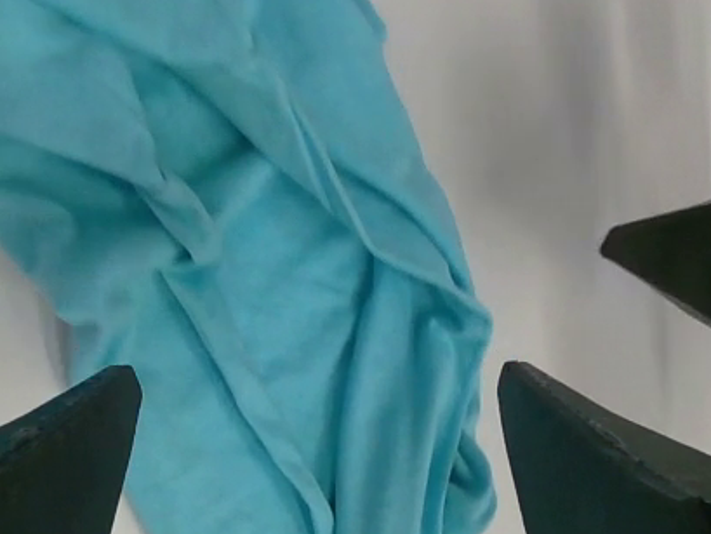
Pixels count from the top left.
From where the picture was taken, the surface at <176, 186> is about 21.9 centimetres away.
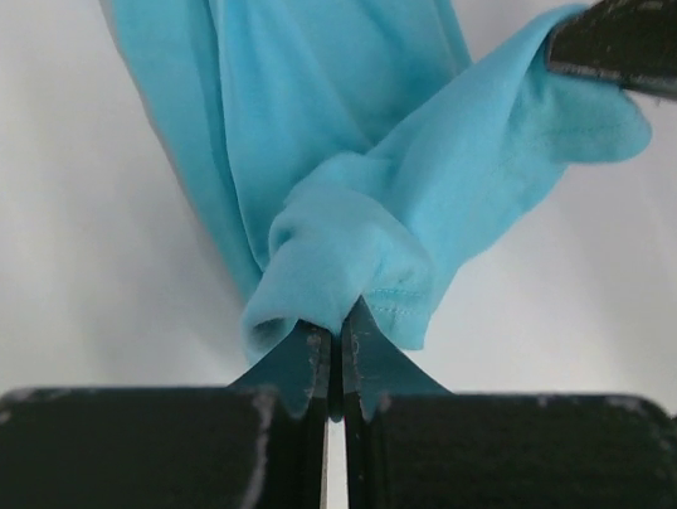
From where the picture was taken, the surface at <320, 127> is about 22.7 centimetres away.
